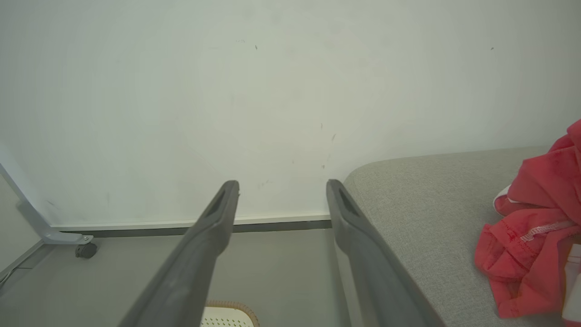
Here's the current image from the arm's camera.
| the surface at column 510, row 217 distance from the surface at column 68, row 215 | 1.242 m |
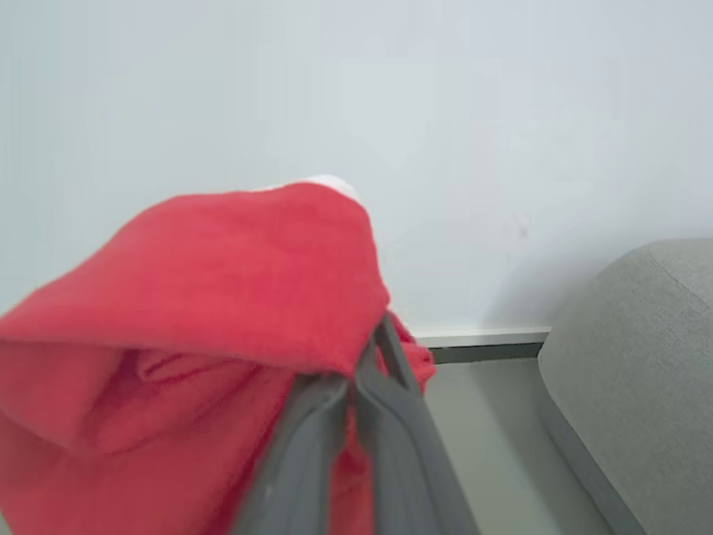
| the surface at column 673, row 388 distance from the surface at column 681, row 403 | 0.016 m |
